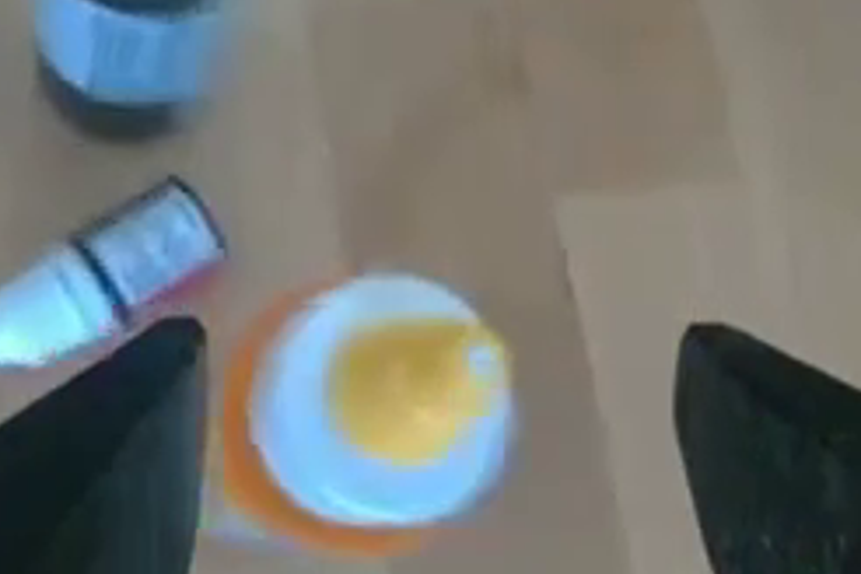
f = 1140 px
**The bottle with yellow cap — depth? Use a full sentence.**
Relative to the camera, the bottle with yellow cap sits at a depth of 11.6 cm.

